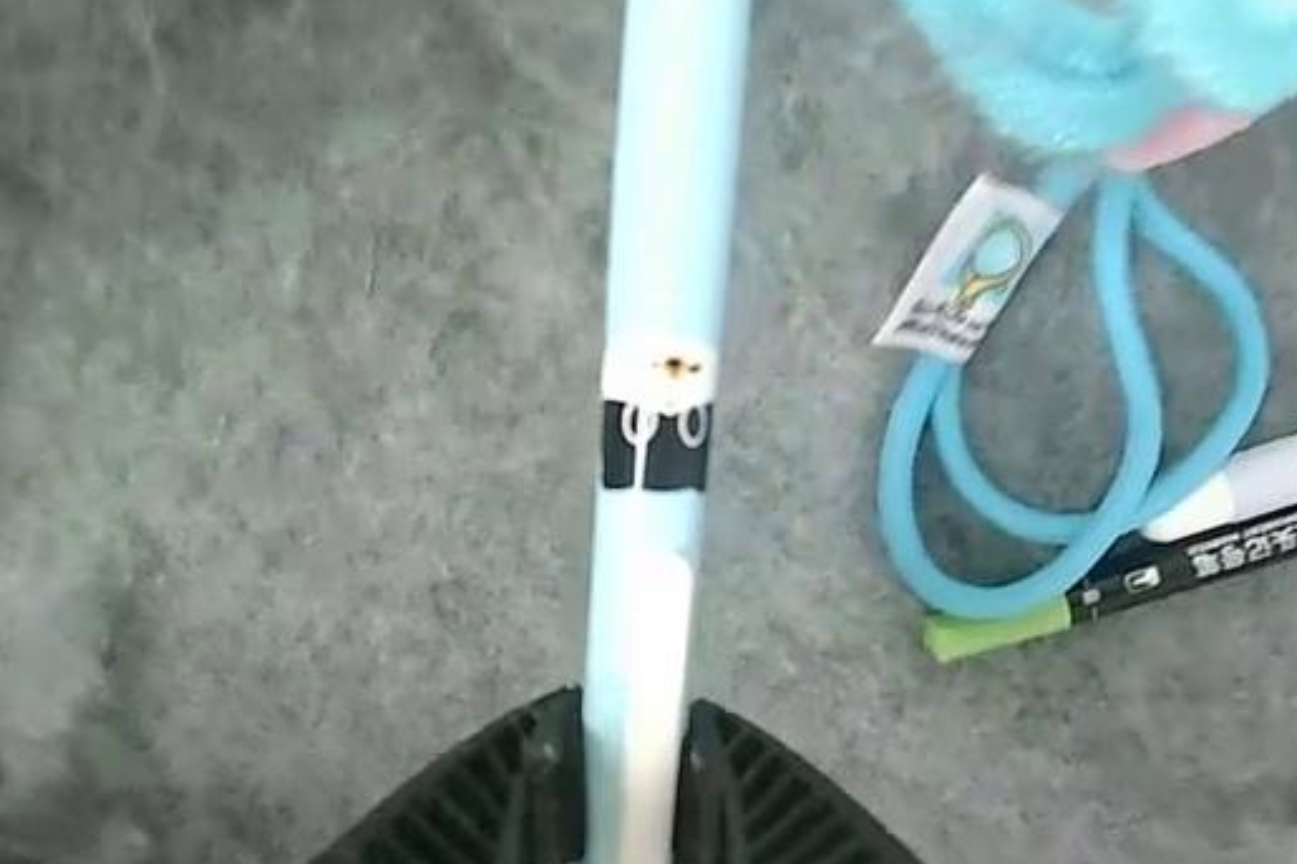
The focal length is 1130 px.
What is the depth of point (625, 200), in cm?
11.4
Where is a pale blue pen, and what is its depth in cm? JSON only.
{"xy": [666, 328], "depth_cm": 11.4}
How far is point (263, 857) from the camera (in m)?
0.221
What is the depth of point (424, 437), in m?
0.202
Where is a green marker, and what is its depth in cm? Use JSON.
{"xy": [1036, 625], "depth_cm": 21.6}
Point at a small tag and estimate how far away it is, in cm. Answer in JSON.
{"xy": [965, 270], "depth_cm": 19.2}
